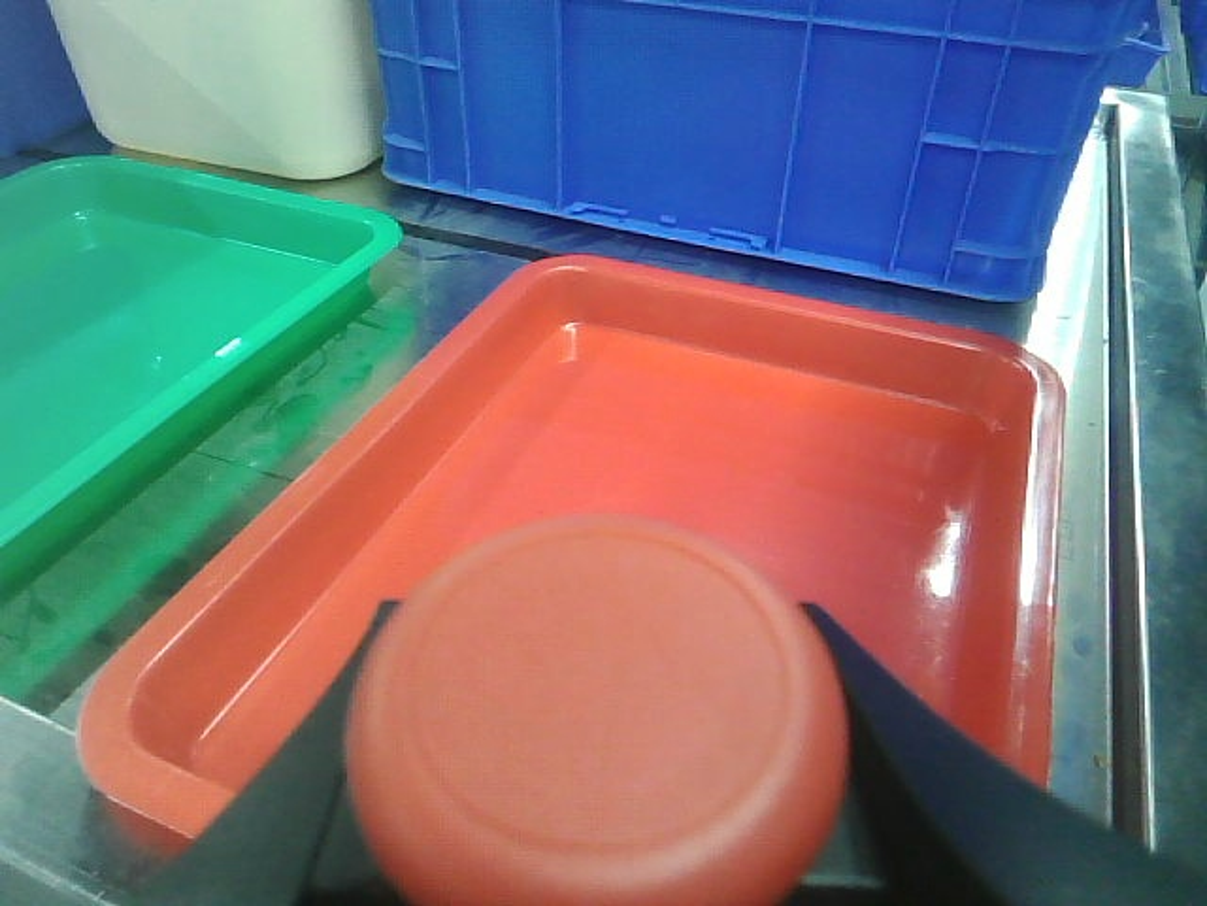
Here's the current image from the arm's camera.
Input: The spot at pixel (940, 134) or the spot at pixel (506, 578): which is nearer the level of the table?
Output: The spot at pixel (940, 134).
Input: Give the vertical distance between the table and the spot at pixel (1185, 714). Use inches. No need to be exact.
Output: 0 in.
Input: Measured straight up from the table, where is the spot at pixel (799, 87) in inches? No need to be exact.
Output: 4 in.
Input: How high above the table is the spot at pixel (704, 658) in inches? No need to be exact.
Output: 7 in.
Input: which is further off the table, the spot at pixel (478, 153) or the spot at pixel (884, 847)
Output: The spot at pixel (884, 847).
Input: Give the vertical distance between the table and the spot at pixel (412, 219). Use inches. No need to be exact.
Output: 0 in.
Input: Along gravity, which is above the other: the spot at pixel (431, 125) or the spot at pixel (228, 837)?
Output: The spot at pixel (228, 837).
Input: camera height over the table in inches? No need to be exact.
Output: 10 in.
